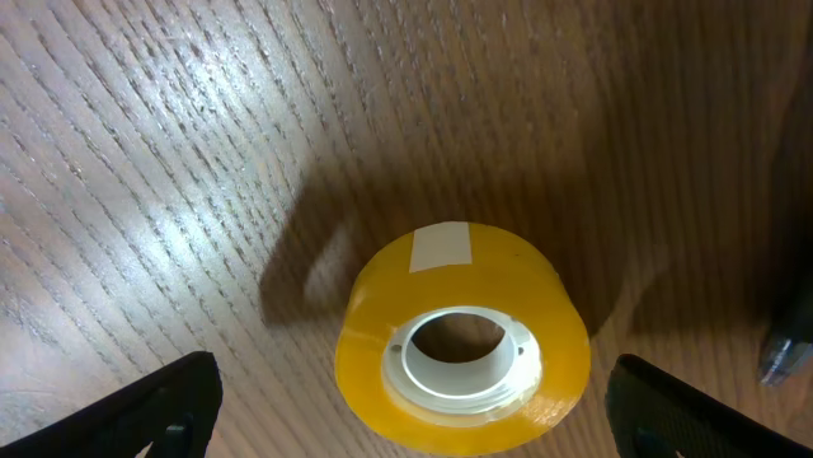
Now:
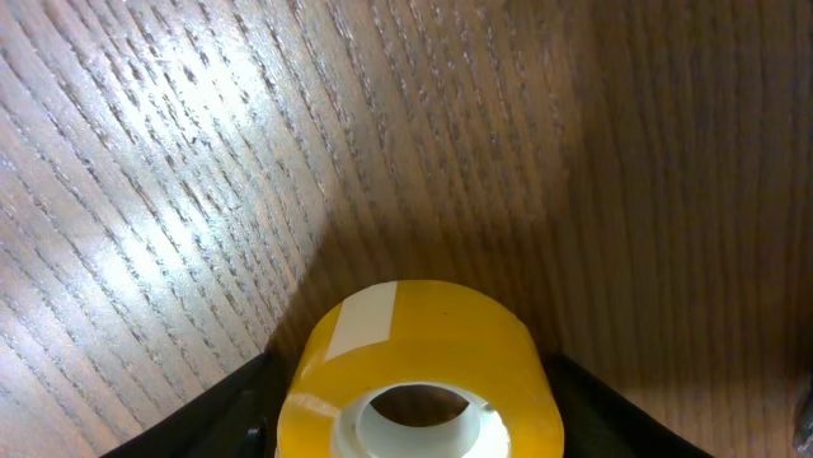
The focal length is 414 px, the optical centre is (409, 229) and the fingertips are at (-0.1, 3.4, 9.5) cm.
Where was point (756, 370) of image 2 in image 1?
[720, 311]
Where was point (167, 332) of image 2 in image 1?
[186, 284]
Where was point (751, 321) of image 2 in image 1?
[711, 263]
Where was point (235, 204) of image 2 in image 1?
[240, 164]
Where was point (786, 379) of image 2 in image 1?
[750, 318]
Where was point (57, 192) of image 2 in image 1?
[89, 160]
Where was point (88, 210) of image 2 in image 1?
[115, 175]
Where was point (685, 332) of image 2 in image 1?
[651, 276]
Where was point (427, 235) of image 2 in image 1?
[408, 188]
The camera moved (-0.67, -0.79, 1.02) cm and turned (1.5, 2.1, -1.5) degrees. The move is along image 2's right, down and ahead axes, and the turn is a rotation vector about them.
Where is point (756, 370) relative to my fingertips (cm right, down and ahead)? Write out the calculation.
In image 1: (720, 311)
Lens distortion: small
Without the rotation = (720, 311) rotated by (-1.5, -2.1, 1.5) degrees = (696, 328)
Shift in x = 696 − 756 = -60 px
Pixels from centre = 696 − 409 = 287 px
Depth = (focal length × move right − pixels from centre × move ahead) / shift = (414 × (-0.67) − 287 × 1.02) / (-60) = (-277.38 − 292.74) / (-60) = -570.12 / (-60) = 9.5 cm
Right of the camera ≈ 8.1 cm
Down from the camera ≈ 3.3 cm
From the fingertips = (right, down, depth) − fingertips = (8.1, 3.3, 9.5) − (-0.1, 3.4, 9.5) = (8.2, -0.1, 0.0) cm
Between the fingers? no
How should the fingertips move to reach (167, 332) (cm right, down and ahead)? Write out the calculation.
In image 1: (186, 284)
Lens distortion: small
Without the rotation = (186, 284) rotated by (-1.5, -2.1, 1.5) degrees = (164, 290)
Shift in y = 290 − 332 = -42 px
Pixels from centre = 290 − 229 = 61 px
Depth = (focal length × move down − pixels from centre × move ahead) / shift = (414 × (-0.79) − 61 × 1.02) / (-42) = (-327.06 − 62.22) / (-42) = -389.28 / (-42) = 9.3 cm
Right of the camera = (x − centre x) × depth / focal length = (167 − 409) × 9.3 / 414 = -5.4 cm
Down from the camera = (y − centre y) × depth / focal length = (332 − 229) × 9.3 / 414 = 2.3 cm
From the fingertips = (right, down, depth) − fingertips = (-5.4, 2.3, 9.3) − (-0.1, 3.4, 9.5) = (-5.3, -1.1, -0.2) cm
Between the fingers? no
